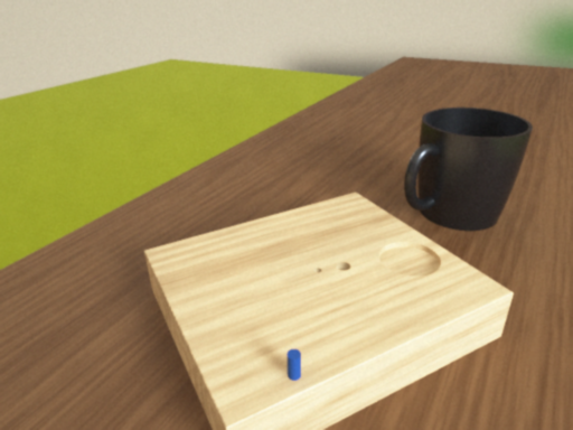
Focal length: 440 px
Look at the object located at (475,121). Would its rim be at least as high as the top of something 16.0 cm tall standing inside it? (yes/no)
no
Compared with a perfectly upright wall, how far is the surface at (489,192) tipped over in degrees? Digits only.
6
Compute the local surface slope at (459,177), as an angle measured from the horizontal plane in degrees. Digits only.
86
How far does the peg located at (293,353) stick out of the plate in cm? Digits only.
1.4
